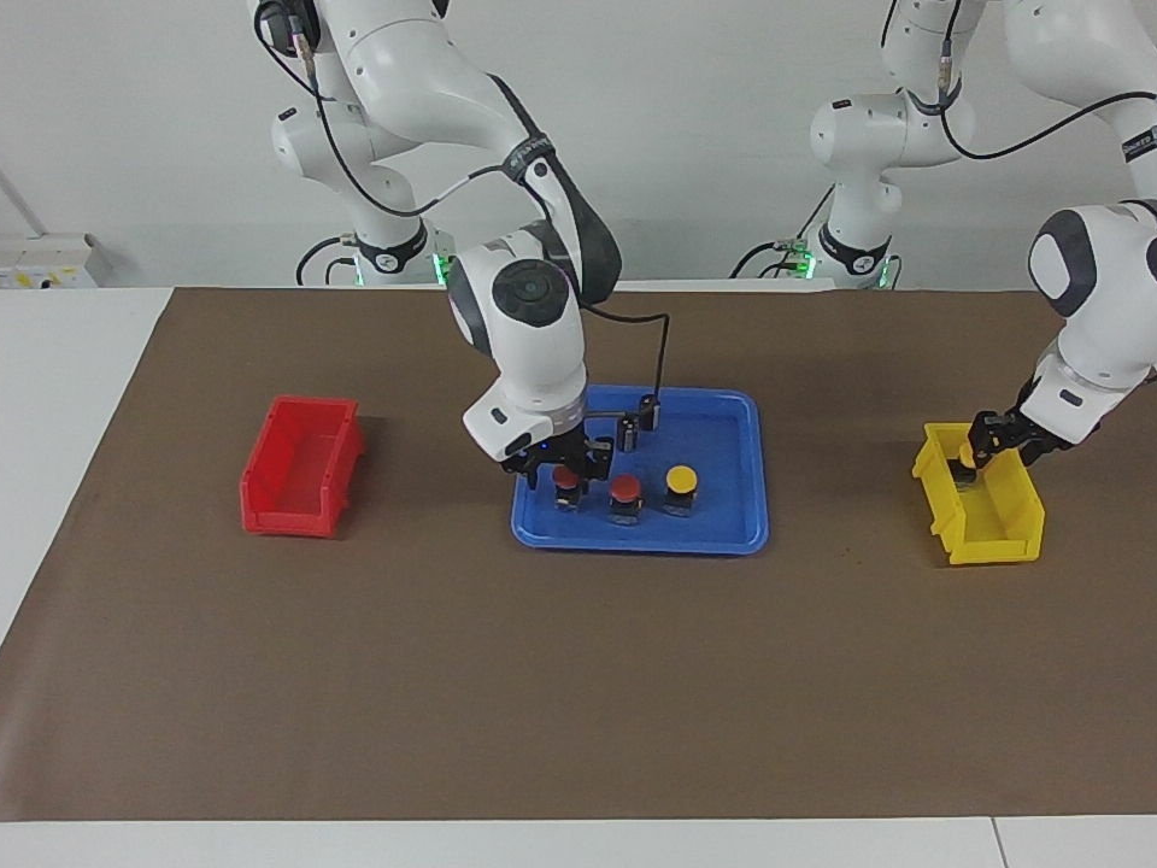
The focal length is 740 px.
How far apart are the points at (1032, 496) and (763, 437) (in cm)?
35.0
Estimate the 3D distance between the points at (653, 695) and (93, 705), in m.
0.638
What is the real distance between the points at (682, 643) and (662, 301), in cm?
57.8
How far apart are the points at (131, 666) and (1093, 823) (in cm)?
108.7
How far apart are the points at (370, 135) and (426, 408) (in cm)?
41.5
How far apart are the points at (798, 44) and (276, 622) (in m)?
1.465
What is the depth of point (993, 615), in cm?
91.9
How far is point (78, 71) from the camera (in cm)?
153.8
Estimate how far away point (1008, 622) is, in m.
0.913
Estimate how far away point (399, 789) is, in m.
0.794
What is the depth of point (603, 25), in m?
1.501
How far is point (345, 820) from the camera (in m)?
0.775
